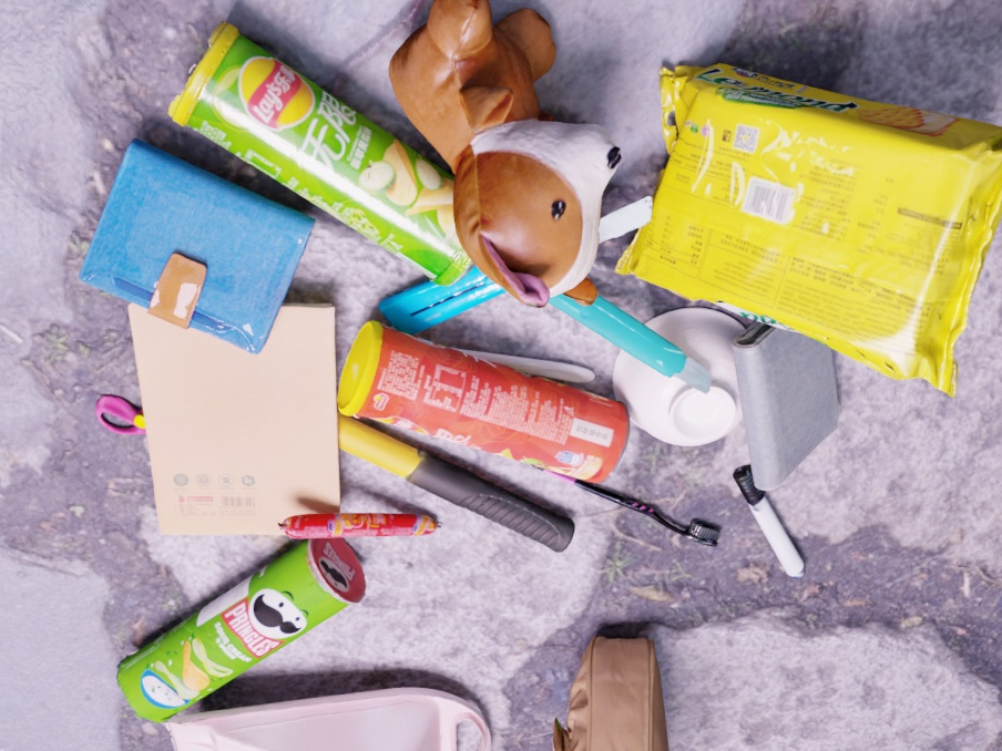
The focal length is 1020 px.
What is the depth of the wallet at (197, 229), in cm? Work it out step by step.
Edges: (103, 208), (290, 286)
True size parallel to the image plane: about 13.8 cm
Size in the image = sqrt((290 - 103)^2 + (286 - 208)^2) = 203 px
Depth = focal length * true size / size in the image = 1020 * 13.8 / 203 = 69.3 cm
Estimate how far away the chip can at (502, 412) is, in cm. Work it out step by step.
Edges: (343, 364), (626, 441)
True size parallel to the image plane: about 22.2 cm
Size in the image = sqrt((626 - 343)^2 + (441 - 364)^2) = 293 px
Depth = focal length * true size / size in the image = 1020 * 22.2 / 293 = 77.3 cm
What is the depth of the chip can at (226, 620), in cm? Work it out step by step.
Edges: (125, 698), (357, 554)
True size parallel to the image plane: about 23.9 cm
Size in the image = sqrt((357 - 125)^2 + (698 - 554)^2) = 273 px
Depth = focal length * true size / size in the image = 1020 * 23.9 / 273 = 89.3 cm
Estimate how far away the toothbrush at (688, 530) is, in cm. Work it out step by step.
Edges: (554, 473), (719, 535)
True size parallel to the image plane: about 15.0 cm
Size in the image = sqrt((719 - 554)^2 + (535 - 473)^2) = 176 px
Depth = focal length * true size / size in the image = 1020 * 15.0 / 176 = 86.9 cm
